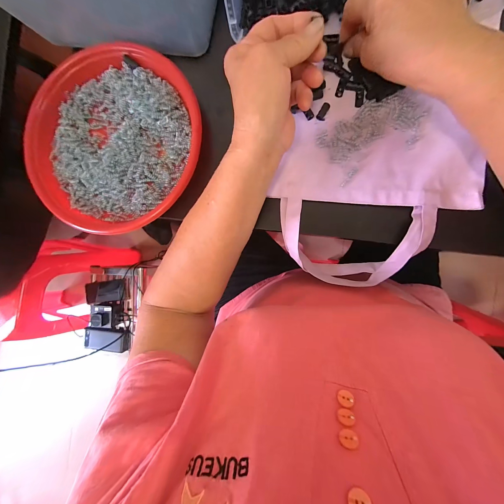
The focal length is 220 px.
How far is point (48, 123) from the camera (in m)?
0.278
